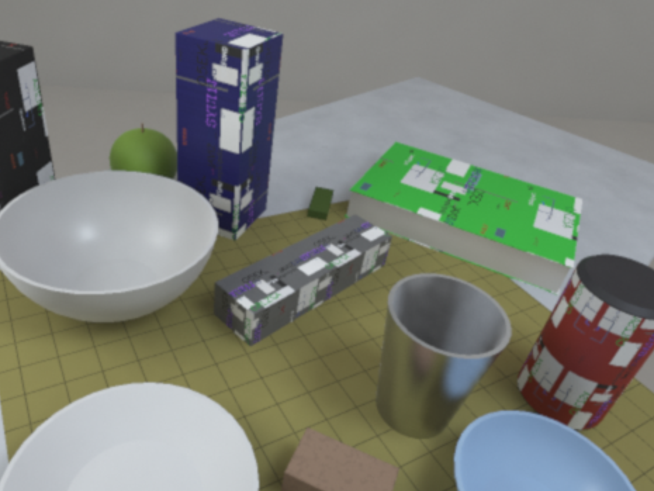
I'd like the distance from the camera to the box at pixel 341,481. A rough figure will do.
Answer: 32 centimeters.
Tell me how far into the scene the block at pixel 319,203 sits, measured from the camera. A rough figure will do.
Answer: 61 centimeters.
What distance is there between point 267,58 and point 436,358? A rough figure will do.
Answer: 30 centimeters.
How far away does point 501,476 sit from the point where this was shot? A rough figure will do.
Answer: 37 centimeters.
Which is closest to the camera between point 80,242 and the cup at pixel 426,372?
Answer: The cup at pixel 426,372.
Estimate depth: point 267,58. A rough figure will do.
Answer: 48 centimeters.
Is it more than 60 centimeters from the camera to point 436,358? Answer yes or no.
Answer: No.
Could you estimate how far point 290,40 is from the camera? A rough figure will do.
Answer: 270 centimeters.
